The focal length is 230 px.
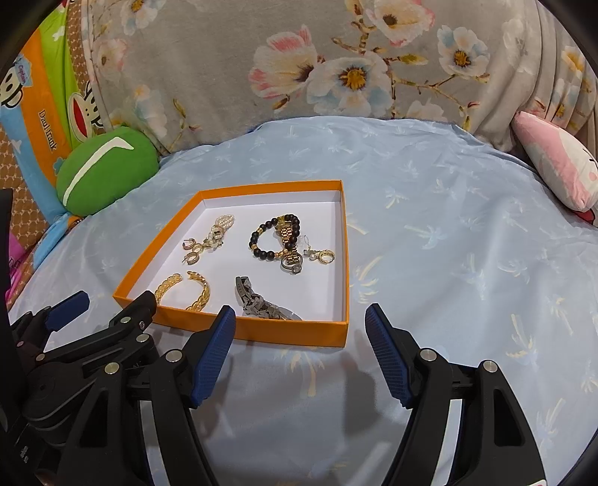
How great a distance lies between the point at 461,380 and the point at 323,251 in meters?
0.176

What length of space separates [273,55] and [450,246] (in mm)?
556

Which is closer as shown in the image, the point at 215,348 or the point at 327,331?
the point at 215,348

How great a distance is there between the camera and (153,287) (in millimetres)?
212

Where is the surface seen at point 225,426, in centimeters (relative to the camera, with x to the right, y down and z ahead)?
(-4.7, 10.9, 10.9)

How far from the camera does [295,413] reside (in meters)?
0.116

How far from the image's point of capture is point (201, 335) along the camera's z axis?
0.291 feet

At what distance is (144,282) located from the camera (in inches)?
8.17

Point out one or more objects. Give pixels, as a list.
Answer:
- silver watch band (258, 299)
- gold watch band (286, 233)
- gold cuff bracelet (202, 298)
- pink plush toy (557, 165)
- orange tray (346, 262)
- green cushion (105, 172)

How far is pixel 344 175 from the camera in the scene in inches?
14.56

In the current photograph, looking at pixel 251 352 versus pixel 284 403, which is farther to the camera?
pixel 251 352

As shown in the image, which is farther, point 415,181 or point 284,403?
point 415,181

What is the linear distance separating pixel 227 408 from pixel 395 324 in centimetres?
13.2

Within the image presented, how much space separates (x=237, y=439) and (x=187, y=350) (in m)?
0.078

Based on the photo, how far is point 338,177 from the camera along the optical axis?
36.8cm

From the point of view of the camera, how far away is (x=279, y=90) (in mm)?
489

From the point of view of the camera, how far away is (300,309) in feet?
0.588

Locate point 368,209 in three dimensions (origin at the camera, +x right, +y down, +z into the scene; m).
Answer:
(0.087, -0.053, 0.283)
